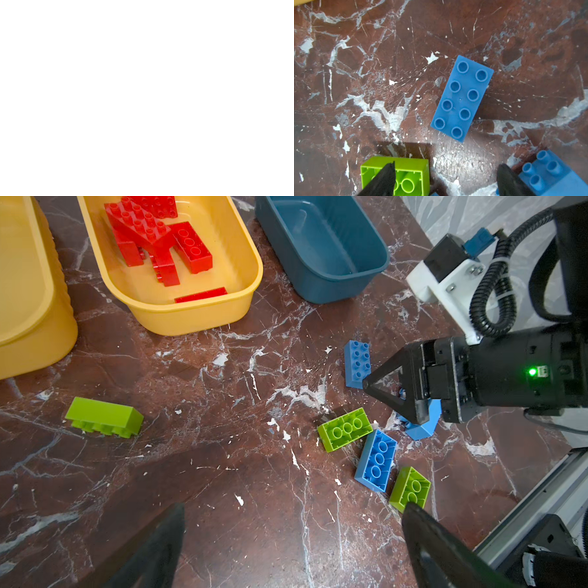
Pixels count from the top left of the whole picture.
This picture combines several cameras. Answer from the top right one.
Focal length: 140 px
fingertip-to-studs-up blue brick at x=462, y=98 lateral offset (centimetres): 1.7 right
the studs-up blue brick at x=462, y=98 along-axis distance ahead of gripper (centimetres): 4.2
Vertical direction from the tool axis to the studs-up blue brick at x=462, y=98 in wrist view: up
